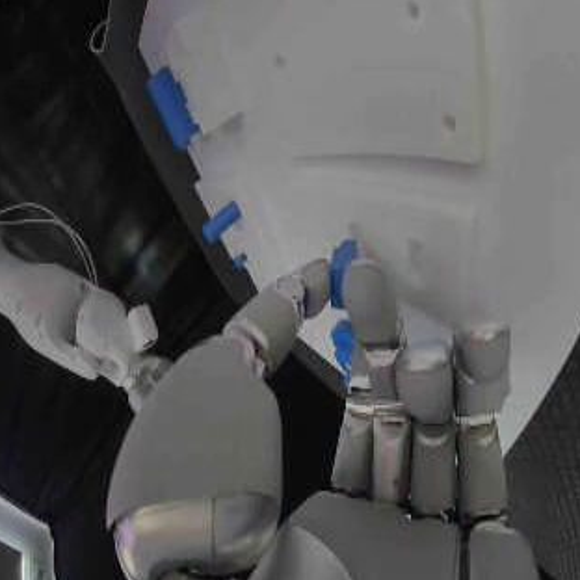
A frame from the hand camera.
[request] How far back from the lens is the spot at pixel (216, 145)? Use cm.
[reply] 23.6 centimetres
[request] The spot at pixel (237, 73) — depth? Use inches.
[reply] 5.9 inches
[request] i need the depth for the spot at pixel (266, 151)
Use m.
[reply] 0.177 metres
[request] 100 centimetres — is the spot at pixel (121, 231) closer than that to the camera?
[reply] Yes
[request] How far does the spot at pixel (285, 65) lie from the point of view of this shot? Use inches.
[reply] 4.4 inches
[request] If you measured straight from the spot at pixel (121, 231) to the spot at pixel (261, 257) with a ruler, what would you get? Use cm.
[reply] 59.8 centimetres
